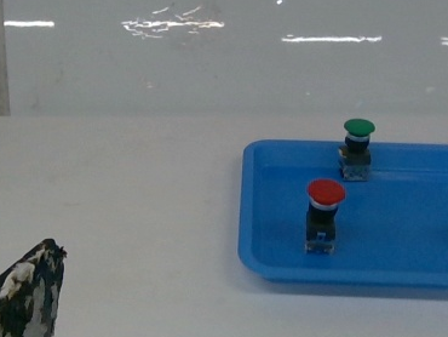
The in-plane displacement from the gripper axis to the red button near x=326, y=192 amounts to 9.2 cm right and 21.6 cm down.
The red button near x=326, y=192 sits 39.2 cm from the gripper's fingertips.
